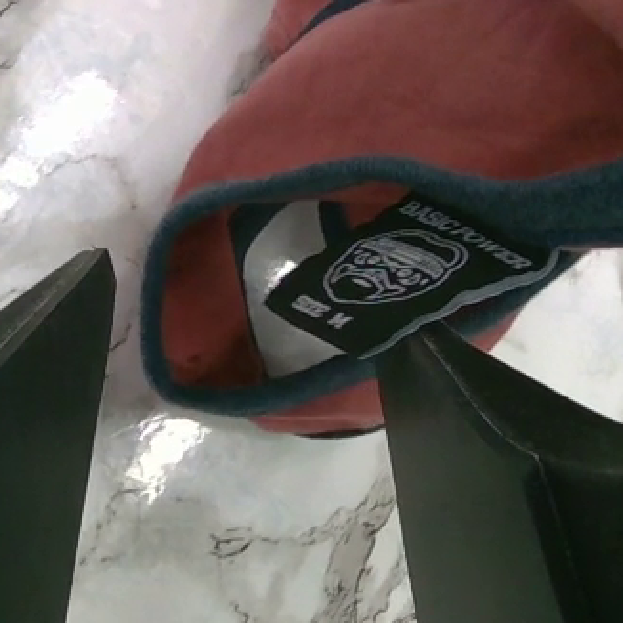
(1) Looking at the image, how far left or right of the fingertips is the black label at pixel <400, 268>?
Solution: The left/right gap between the gripper fingers and the black label at pixel <400, 268> measures 0.029 meters to the right.
